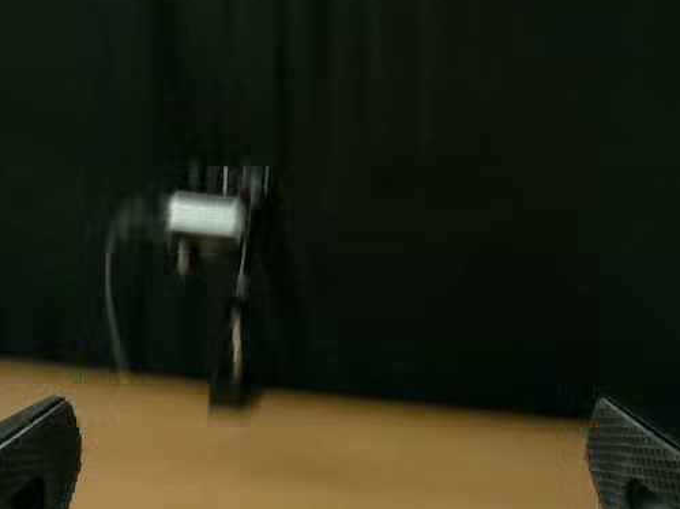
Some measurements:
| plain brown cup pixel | not found |
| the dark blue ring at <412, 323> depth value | no dark blue ring in this image |
